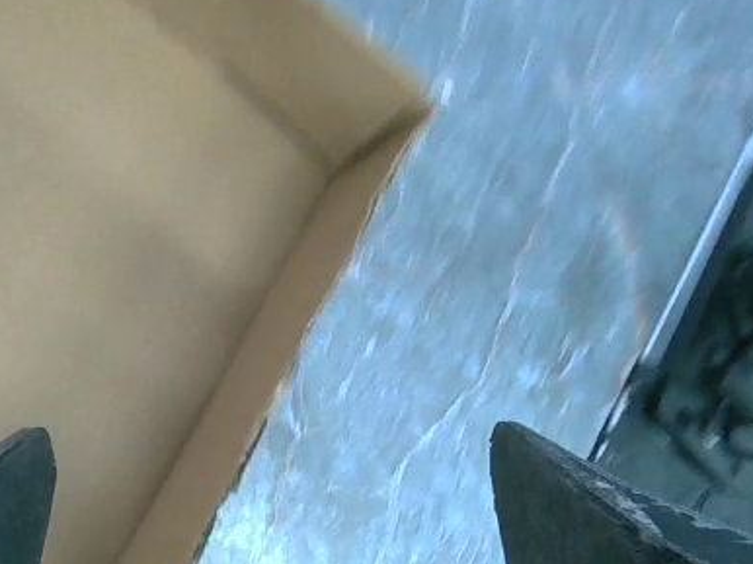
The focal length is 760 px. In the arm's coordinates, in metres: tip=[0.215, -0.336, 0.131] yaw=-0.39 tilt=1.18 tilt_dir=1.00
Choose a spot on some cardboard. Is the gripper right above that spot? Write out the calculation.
Cardboard: pixel (2, 153)
Where the gripper would land: (131, 488)
Error right in the picture ≈ -0.048 m
Error up in the picture ≈ 0.110 m
Picture right, in the arm's axes = (cos(yaw), sin(yaw)) = (cos(-0.39), sin(-0.39)) = (0.925, -0.380)
Picture up, in the arm's axes = (-sin(yaw), cos(yaw)) = (0.380, 0.925)
Move = error right · picture right + error up · picture up = -0.048 · (0.925, -0.380) + 0.110 · (0.380, 0.925) = (-0.003, 0.120) m
Goal = tip + move = (0.215, -0.336) + (-0.003, 0.120) = (0.212, -0.216) m
Distance to move = √((-0.003)² + 0.120²) = 0.120 m
Lined up (within 0.02 m)? 0.120 ≥ 0.02, so no
